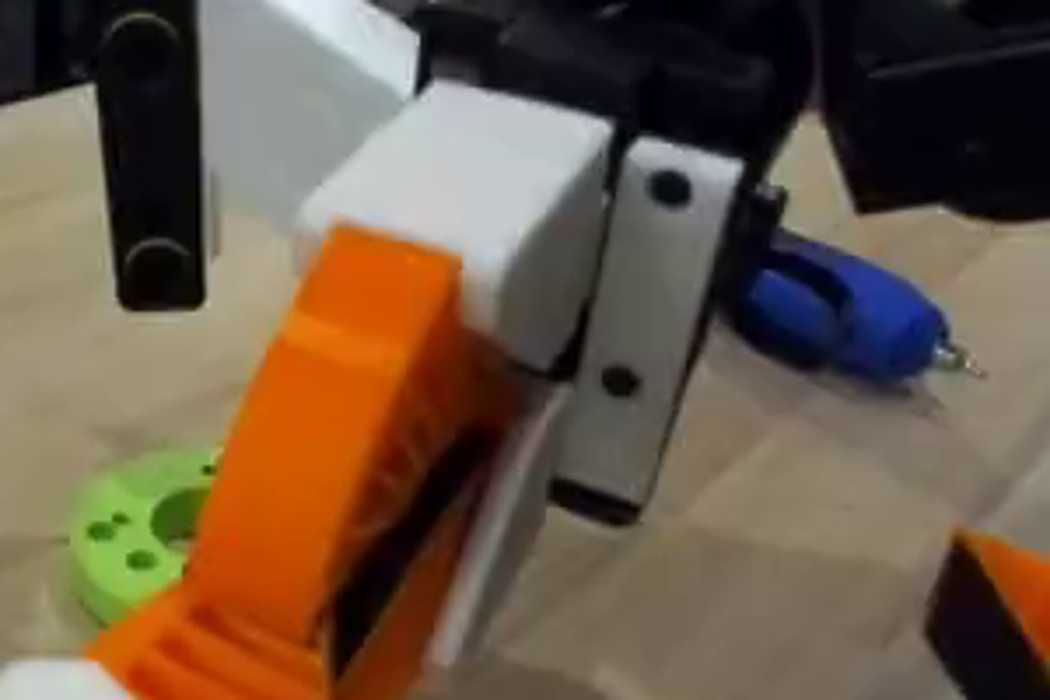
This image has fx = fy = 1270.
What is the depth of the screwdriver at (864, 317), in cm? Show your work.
Actual size ≈ 4.6 cm
Endpoints: (843, 372), (883, 271)
Size in the image = √((883 - 843)² + (372 - 271)²) = 109 px
Distance = focal length × actual size / size in the image = 1270 × 4.6 / 109 = 53.6 cm
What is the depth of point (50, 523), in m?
0.439
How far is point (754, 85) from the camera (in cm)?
21.1
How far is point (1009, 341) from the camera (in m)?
0.623
